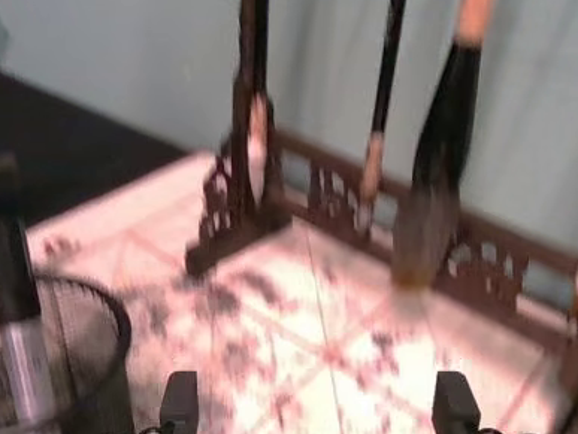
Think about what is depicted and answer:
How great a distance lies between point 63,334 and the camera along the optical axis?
0.278 m

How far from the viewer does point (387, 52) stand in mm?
288

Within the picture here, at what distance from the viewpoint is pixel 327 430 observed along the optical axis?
0.315 meters

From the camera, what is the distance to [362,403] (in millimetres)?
330

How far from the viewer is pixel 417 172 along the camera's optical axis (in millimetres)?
289

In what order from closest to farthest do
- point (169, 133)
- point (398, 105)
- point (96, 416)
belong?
point (96, 416) → point (398, 105) → point (169, 133)

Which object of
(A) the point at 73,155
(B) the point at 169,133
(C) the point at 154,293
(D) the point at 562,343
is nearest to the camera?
(D) the point at 562,343

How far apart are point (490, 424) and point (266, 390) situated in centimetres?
12.5

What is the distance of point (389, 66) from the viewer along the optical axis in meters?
0.291

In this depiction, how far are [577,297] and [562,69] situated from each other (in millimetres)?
158

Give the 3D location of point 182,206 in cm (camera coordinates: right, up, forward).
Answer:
(-8.8, 0.9, 49.1)

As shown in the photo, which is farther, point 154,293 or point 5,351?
point 154,293

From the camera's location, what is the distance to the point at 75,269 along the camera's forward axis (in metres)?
0.419

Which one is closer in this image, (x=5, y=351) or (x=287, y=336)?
(x=5, y=351)

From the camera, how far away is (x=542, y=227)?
408 mm

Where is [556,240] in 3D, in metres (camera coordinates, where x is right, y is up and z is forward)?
(0.185, -0.016, 0.406)

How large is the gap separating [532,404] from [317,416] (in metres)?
0.124

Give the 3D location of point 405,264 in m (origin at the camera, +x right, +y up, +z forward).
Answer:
(0.062, -0.025, 0.312)

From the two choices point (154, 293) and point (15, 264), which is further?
point (154, 293)

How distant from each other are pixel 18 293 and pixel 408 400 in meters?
0.213

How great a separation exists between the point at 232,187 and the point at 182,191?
118 mm

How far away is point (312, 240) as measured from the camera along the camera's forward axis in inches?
17.99

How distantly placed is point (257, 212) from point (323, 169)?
0.087 metres
